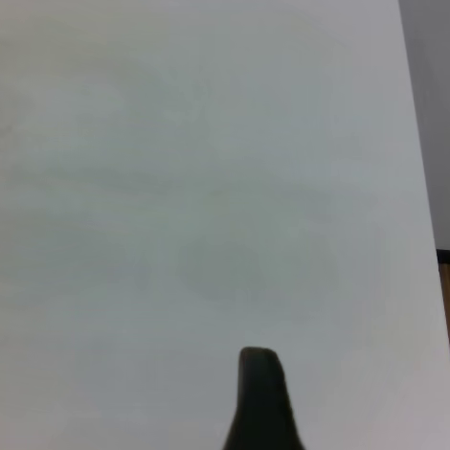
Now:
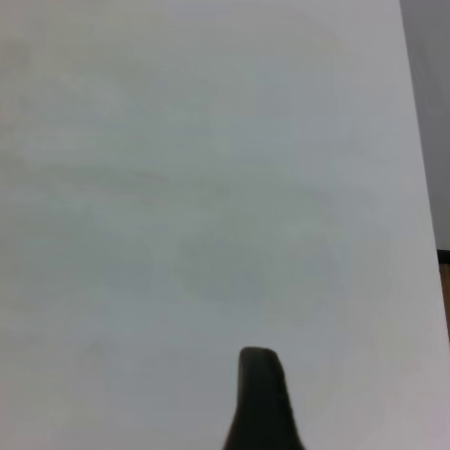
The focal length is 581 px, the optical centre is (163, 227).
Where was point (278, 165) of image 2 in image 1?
[277, 165]
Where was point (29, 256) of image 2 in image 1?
[28, 256]
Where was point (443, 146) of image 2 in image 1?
[443, 145]
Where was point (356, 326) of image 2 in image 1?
[355, 326]
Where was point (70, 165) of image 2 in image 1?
[69, 165]
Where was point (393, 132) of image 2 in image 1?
[392, 132]
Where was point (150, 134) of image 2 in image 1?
[150, 134]
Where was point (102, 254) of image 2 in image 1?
[102, 254]
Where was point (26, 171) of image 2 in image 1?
[25, 172]
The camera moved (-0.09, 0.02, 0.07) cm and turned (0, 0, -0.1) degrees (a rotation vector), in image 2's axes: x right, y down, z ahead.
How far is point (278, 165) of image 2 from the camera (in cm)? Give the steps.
Same point in image 1: (277, 165)
Lens distortion: small
Without the rotation = (277, 165) rotated by (0, 0, 0.1) degrees = (277, 165)
Disparity in x = 277 - 278 = -1 px, too small to triangulate
Depth ≈ 58.0 cm
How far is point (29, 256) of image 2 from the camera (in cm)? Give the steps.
Same point in image 1: (28, 256)
Lens distortion: small
Without the rotation = (28, 256) rotated by (0, 0, 0.1) degrees = (28, 256)
Disparity in x = 28 - 29 = -1 px, too small to triangulate
Depth ≈ 51.8 cm
